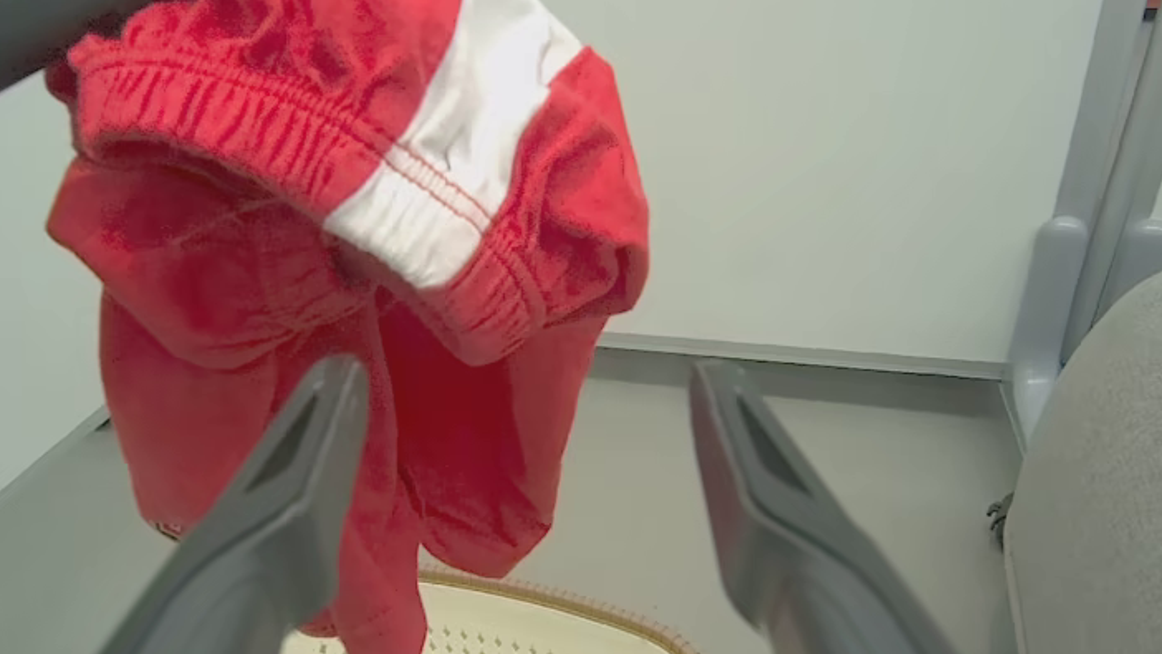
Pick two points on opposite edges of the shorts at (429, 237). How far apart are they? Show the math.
True size ≈ 11.0 cm
Opposite edges: (95, 276), (648, 212)
Apparent size = √((648 − 95)² + (276 − 212)²) = 557 px
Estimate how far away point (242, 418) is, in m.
0.182
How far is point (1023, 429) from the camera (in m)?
0.722
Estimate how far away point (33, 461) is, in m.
0.821
